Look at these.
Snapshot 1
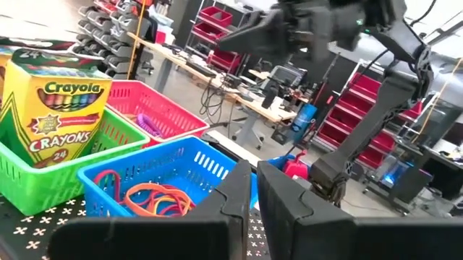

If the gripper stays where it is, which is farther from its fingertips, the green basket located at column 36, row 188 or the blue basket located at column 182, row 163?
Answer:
blue basket
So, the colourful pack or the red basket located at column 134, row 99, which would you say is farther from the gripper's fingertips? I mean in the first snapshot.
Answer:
red basket
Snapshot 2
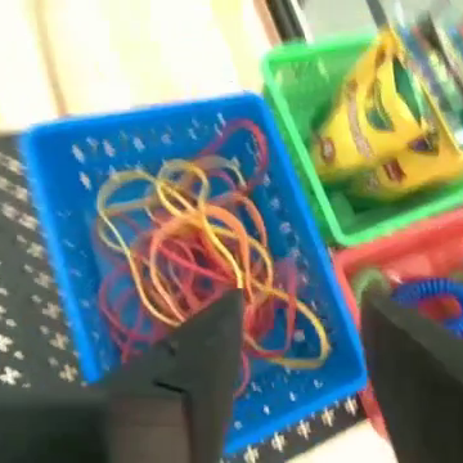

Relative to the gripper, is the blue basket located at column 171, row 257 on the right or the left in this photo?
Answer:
left
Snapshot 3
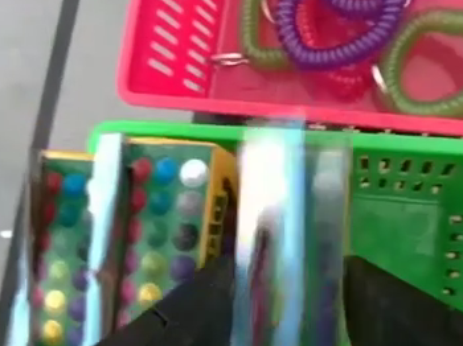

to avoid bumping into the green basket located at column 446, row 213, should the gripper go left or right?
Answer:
left
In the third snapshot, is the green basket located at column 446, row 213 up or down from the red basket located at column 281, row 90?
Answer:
down
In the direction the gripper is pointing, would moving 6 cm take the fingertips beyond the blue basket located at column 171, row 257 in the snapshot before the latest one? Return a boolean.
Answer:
false
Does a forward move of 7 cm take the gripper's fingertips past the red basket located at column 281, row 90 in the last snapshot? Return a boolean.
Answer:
false
